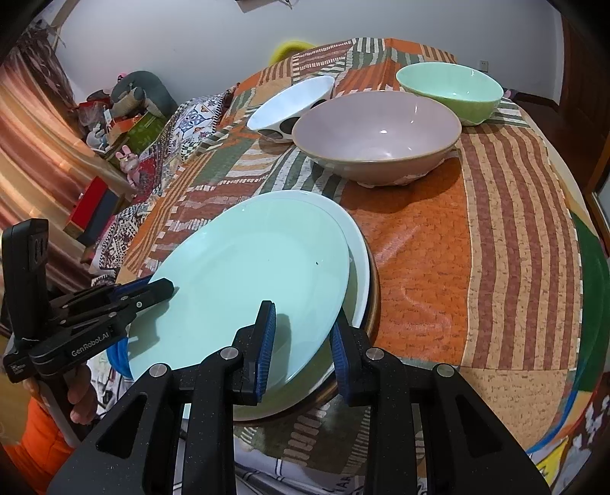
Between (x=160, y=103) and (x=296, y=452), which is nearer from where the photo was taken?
(x=296, y=452)

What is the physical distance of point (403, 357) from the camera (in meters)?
0.117

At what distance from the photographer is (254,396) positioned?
0.211ft

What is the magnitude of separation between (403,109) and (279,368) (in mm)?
257

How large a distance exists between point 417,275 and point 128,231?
0.812 meters

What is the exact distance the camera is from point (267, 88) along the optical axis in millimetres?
566

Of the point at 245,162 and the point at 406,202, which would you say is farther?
the point at 245,162

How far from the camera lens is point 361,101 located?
0.218 metres

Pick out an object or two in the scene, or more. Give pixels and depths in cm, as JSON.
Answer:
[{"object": "white plate", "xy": [358, 244], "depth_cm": 13.9}]

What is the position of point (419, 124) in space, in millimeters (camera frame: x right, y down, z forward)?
(121, -128, 186)

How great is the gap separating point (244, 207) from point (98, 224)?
1010 mm

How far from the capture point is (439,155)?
136mm

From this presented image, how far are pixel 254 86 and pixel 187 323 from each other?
2.393 feet

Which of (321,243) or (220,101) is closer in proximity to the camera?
(321,243)

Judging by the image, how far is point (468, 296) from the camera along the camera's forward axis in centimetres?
11.9

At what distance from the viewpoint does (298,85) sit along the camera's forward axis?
1.027ft

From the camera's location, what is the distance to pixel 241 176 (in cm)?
30.7

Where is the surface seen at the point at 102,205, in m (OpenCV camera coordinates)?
(-0.892, -0.219, 0.780)
